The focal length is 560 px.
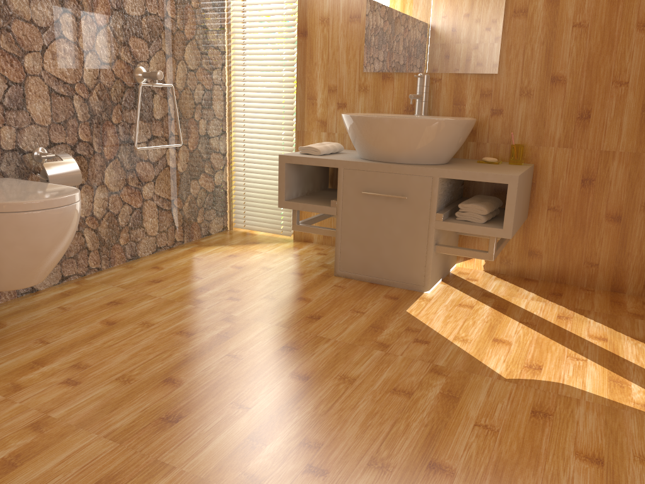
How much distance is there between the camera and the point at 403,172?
2.48 metres

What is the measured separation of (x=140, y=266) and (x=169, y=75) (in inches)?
39.3

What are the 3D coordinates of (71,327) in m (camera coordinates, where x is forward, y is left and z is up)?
(2.07, 0.93, -0.32)

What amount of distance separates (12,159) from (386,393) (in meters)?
1.69

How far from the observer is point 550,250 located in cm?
274

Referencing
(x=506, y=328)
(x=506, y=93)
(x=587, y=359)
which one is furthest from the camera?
(x=506, y=93)

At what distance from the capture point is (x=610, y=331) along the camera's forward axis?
219 centimetres

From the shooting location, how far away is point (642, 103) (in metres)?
2.44

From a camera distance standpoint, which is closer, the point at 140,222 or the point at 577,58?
the point at 577,58

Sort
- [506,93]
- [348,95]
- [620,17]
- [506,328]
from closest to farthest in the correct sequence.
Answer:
[506,328] < [620,17] < [506,93] < [348,95]

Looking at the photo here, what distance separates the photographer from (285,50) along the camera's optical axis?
10.5 ft

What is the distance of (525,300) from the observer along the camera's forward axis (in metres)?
2.51

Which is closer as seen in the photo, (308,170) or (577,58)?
(577,58)

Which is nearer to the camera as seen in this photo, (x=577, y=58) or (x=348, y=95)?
(x=577, y=58)

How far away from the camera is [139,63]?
107 inches

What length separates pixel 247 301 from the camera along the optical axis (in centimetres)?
238

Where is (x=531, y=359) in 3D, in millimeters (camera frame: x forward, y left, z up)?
(1932, -722, -406)

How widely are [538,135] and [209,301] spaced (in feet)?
5.62

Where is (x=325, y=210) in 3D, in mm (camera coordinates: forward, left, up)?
(2699, -17, 151)

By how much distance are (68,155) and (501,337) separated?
1.88 m

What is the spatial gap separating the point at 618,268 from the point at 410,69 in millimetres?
1393

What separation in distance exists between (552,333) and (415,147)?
3.13 feet

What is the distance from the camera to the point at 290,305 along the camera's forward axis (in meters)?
2.35
